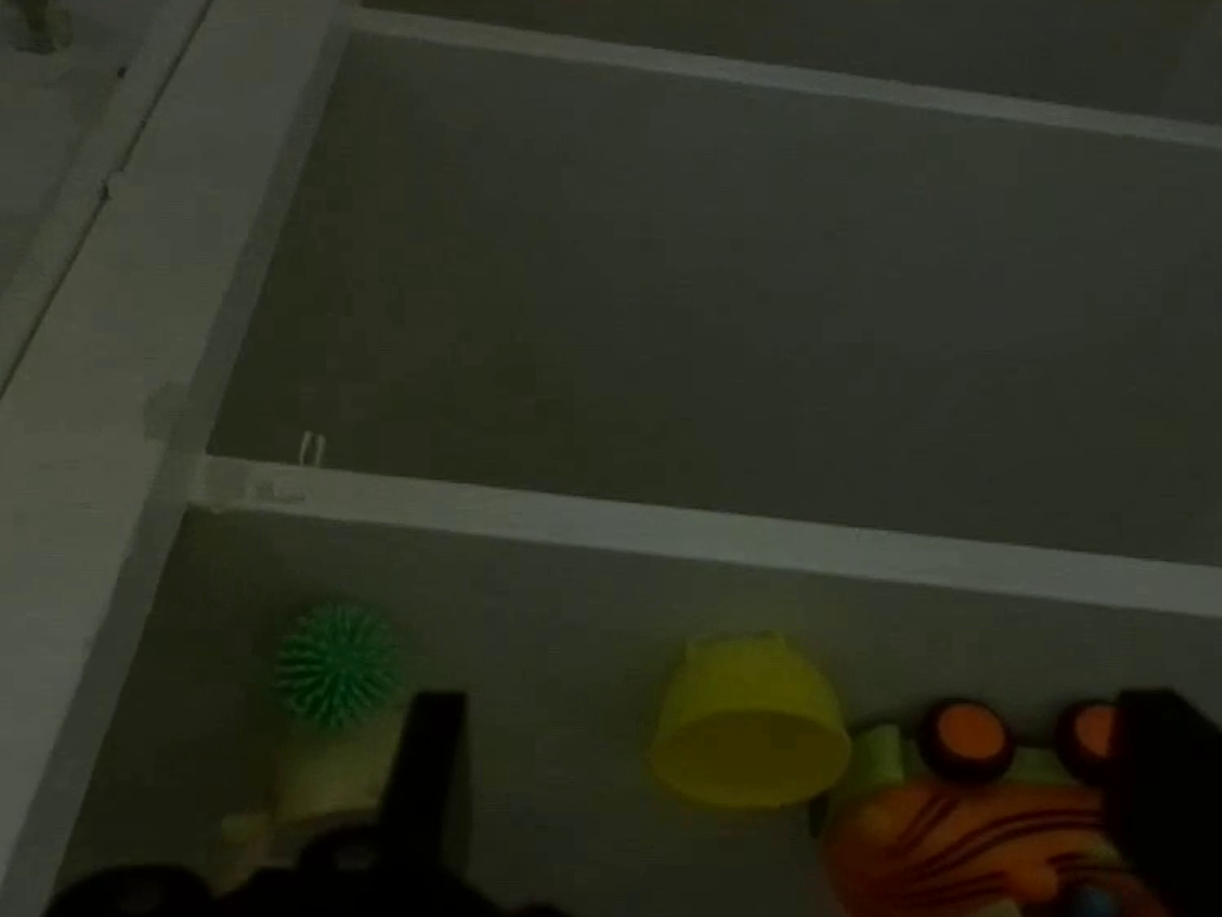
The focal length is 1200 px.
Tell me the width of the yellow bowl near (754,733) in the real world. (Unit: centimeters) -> I'd say 5.5 centimeters.
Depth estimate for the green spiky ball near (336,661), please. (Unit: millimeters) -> Roughly 349 millimeters.
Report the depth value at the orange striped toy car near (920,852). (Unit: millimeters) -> It's roughly 367 millimeters from the lens.
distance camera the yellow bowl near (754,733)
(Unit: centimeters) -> 34.8 centimeters or so.
